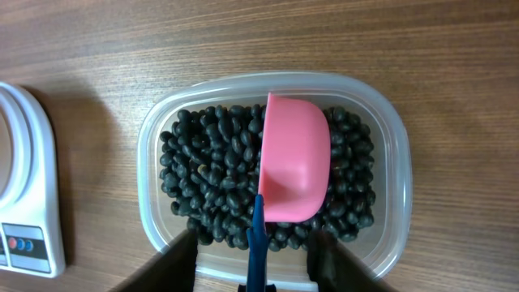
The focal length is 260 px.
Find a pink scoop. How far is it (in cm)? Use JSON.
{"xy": [294, 171], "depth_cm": 12.4}
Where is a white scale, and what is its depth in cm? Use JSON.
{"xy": [31, 246], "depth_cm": 29.0}
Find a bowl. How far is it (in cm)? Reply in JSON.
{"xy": [328, 89], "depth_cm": 13.6}
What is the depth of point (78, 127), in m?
0.29
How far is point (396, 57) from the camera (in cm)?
18.9
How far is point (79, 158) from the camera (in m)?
0.29
